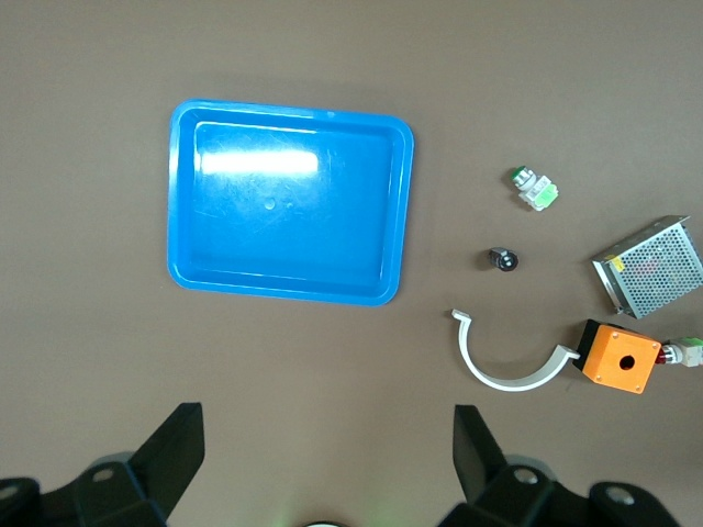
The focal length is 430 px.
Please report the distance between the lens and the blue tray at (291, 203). 61.8 centimetres.
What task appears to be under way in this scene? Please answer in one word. Sorting
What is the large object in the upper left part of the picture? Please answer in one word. Tray
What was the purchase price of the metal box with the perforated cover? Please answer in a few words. The photo cannot show that.
